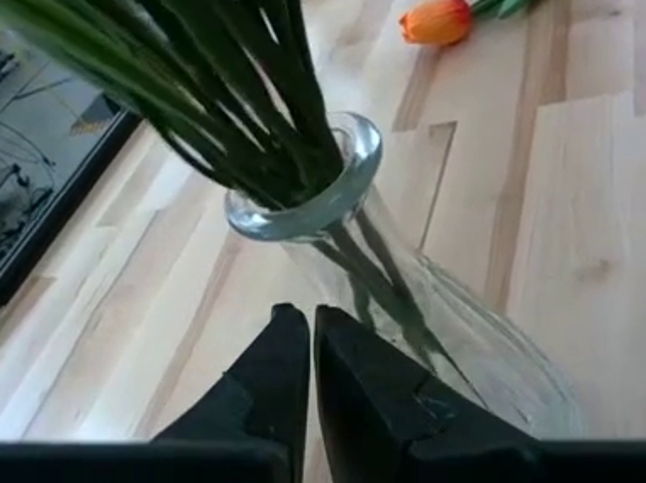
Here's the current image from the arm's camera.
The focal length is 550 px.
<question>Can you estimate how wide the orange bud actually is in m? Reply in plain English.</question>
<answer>0.029 m, roughly.</answer>
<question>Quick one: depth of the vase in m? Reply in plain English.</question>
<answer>Looks like 0.122 m.</answer>
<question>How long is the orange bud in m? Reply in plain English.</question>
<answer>Around 0.046 m long.</answer>
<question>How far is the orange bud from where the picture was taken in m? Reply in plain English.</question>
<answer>Roughly 0.367 m.</answer>
